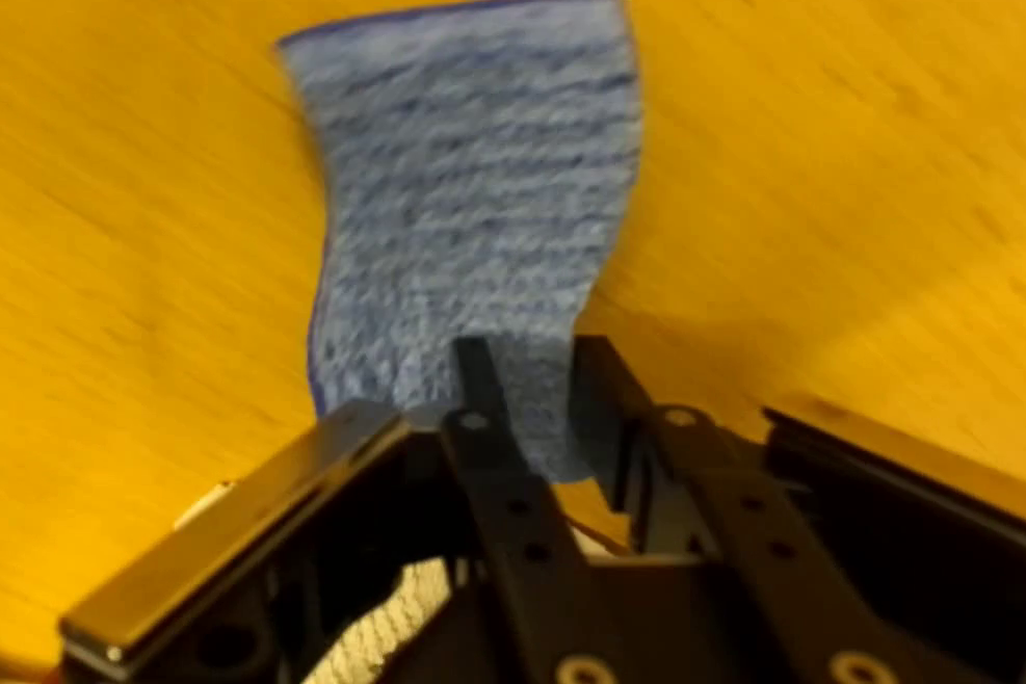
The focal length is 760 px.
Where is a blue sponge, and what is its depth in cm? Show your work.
Pixel: (474, 113)
Edges: (324, 258), (615, 233)
Apparent span = √((615 - 324)² + (258 - 233)²) = 292 px
Real span ≈ 6.3 cm
Depth = focal length × real span / apparent span = 760 × 6.3 / 292 = 16.4 cm
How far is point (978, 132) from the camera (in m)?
0.170
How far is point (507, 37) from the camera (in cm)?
15.1
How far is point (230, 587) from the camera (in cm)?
8.9
